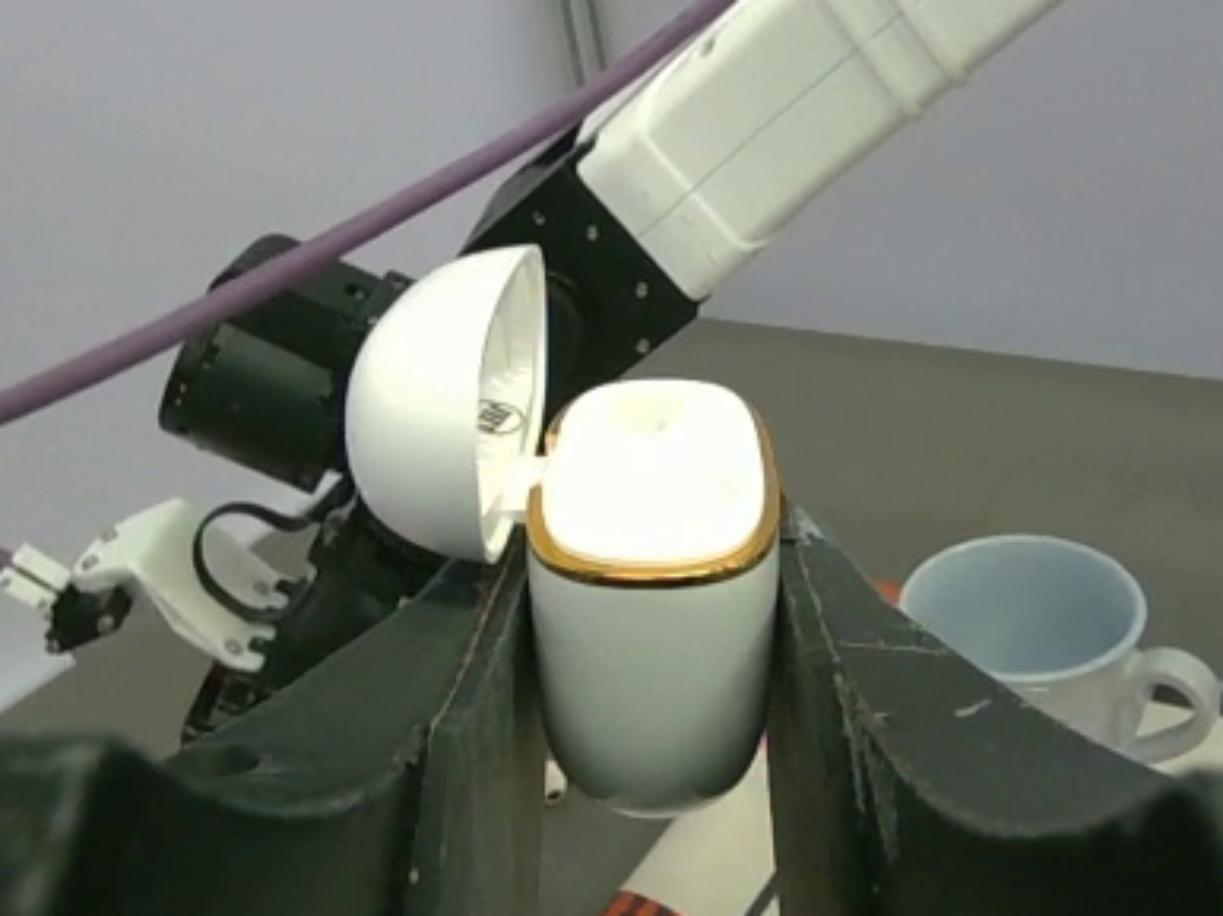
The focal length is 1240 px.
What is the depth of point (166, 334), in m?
0.355
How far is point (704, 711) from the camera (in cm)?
10.8
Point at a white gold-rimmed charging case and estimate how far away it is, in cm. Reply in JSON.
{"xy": [651, 622], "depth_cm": 10.4}
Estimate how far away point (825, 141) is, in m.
0.331
